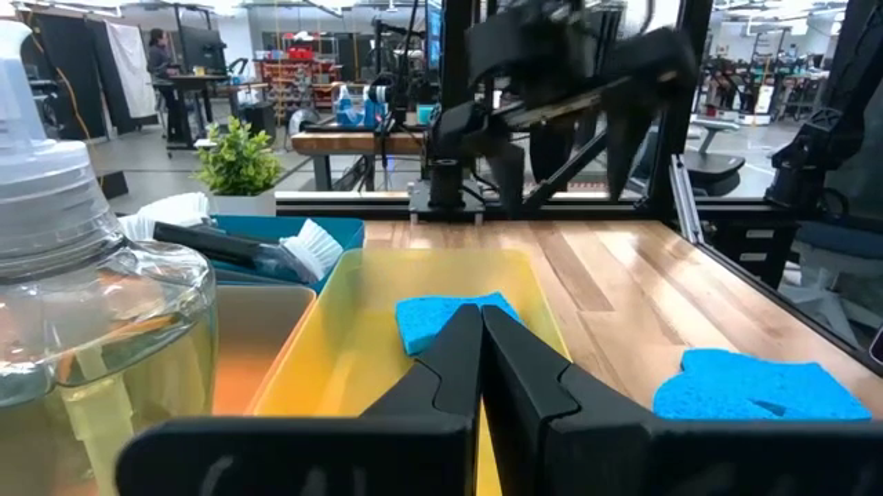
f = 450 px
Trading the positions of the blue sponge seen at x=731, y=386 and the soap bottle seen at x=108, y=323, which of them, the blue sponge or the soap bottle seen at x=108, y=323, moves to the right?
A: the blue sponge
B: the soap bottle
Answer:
B
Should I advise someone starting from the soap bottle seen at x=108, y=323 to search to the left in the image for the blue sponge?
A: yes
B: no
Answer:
B
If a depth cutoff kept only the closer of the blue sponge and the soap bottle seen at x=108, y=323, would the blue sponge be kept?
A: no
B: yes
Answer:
A
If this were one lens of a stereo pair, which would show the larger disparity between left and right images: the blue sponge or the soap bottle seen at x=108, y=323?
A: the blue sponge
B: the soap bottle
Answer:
B
